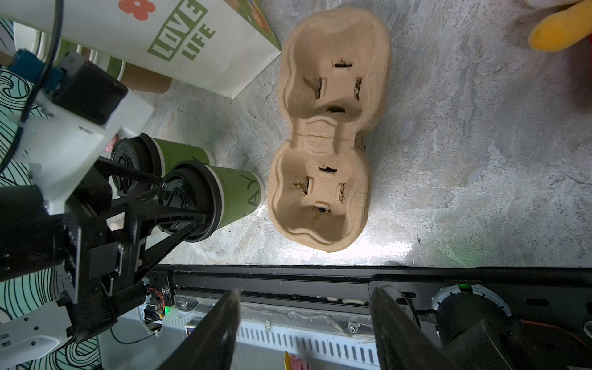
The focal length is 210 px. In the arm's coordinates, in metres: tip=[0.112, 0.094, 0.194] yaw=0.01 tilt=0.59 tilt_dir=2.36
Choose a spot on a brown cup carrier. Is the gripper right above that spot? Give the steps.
Brown cup carrier: at (336, 55)
Where the gripper would land: (353, 232)
Offset right in the image ≈ -0.026 m
Offset up in the image ≈ 0.169 m
Image right, in the arm's axes = (cos(yaw), sin(yaw)) = (cos(0.01), sin(0.01)) = (1.000, 0.010)
Image up, in the arm's axes = (-sin(yaw), cos(yaw)) = (-0.010, 1.000)
Move = offset right × image right + offset up × image up = -0.026 × (1.000, 0.010) + 0.169 × (-0.010, 1.000) = (-0.028, 0.169) m
New position = tip + move = (0.112, 0.094) + (-0.028, 0.169) = (0.084, 0.263) m
Length of the move = √((-0.028)² + 0.169²) = 0.171 m
Lined up (within 0.02 m)? 0.171 ≥ 0.02, so no
